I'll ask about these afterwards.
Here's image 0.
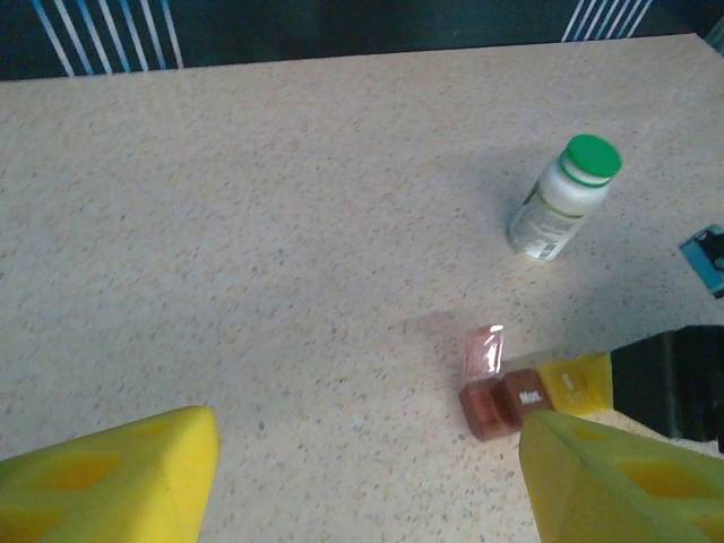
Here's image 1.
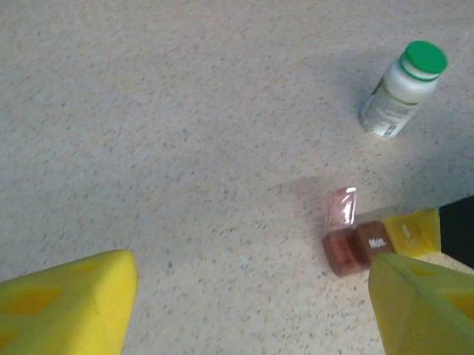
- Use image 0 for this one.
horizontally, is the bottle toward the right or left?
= right
